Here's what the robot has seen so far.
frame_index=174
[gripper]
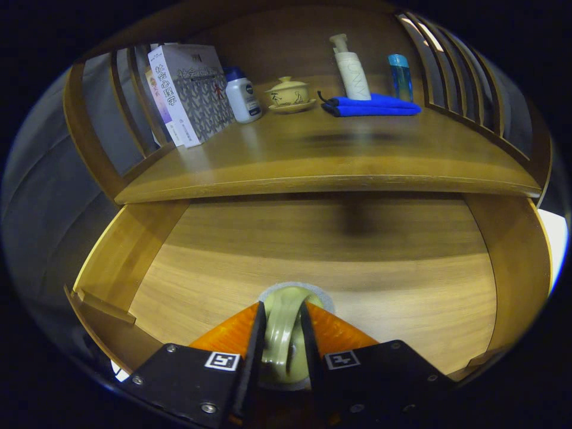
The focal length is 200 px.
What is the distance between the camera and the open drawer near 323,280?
About 17.7 cm from the camera.
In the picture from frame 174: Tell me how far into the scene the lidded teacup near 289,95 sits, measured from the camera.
Estimated at 25.7 cm.
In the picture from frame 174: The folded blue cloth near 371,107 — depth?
Maybe 21.0 cm.
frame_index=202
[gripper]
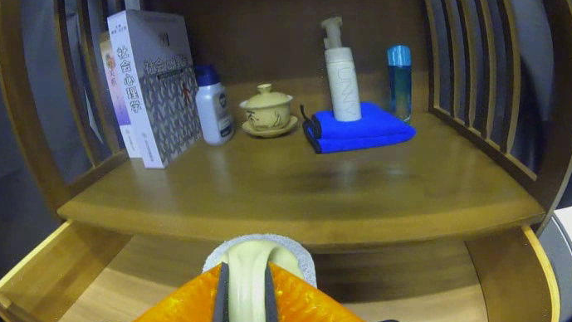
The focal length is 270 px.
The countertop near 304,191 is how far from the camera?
About 25.8 cm.
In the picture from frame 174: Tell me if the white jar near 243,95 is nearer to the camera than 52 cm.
yes
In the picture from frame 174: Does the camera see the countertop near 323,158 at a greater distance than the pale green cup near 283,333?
yes
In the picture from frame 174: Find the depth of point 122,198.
It's roughly 20.0 cm from the lens.
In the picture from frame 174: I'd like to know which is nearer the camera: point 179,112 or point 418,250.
Going with point 418,250.
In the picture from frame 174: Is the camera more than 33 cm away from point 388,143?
no
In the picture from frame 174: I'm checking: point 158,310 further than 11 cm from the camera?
yes
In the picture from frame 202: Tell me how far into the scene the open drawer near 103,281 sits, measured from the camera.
26.3 cm, roughly.
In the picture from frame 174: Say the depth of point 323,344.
Roughly 7.6 cm from the viewpoint.
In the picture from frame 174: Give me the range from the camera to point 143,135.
Point 143,135 sits about 24.2 cm away.
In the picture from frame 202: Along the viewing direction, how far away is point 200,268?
Looks like 29.6 cm.
